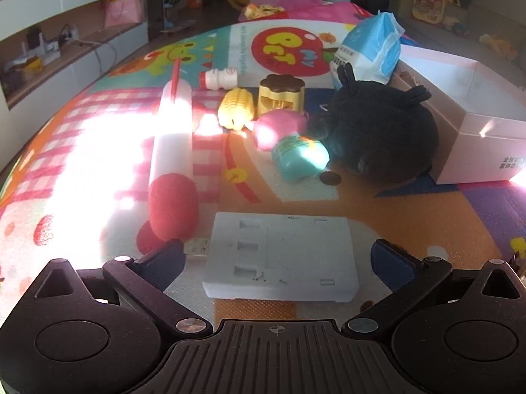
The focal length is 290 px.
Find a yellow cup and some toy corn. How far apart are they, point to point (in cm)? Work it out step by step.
Yellow cup: pixel (279, 95), depth ≈ 24.6 cm
Toy corn: pixel (237, 108), depth ≈ 24.4 cm
Difference in the image plane ≈ 3.7 cm
Depth difference = 24.6 - 24.4 = 0.2 cm
Distance = sqrt(difference in the image plane^2 + depth difference^2) = sqrt(3.7^2 + 0.2^2) = 3.7 cm
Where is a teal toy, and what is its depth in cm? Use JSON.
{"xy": [301, 157], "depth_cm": 19.8}
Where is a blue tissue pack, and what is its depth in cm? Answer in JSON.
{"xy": [373, 50], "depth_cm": 24.9}
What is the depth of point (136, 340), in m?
0.051
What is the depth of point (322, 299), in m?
0.126
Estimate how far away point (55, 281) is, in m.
0.071
